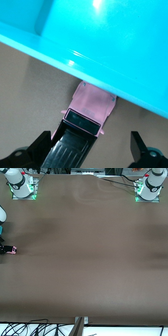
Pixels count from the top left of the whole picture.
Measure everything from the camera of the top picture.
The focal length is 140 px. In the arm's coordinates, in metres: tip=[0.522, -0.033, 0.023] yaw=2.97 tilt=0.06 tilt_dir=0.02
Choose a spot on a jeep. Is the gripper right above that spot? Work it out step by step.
Jeep: at (90, 108)
Spot straight below the gripper: (92, 134)
Offset right in the picture ≈ 0.001 m
Offset up in the picture ≈ 0.040 m
Picture right, in the arm's axes = (cos(yaw), sin(yaw)) = (cos(2.97), sin(2.97)) = (-0.985, 0.171)
Picture up, in the arm's axes = (-sin(yaw), cos(yaw)) = (-0.171, -0.985)
Move = offset right × picture right + offset up × picture up = 0.001 × (-0.985, 0.171) + 0.040 × (-0.171, -0.985) = (-0.008, -0.039) m
New position = tip + move = (0.522, -0.033) + (-0.008, -0.039) = (0.514, -0.072) m
Length of the move = √((-0.008)² + (-0.039)²) = 0.040 m
Lined up (within 0.02 m)? 0.040 ≥ 0.02, so no
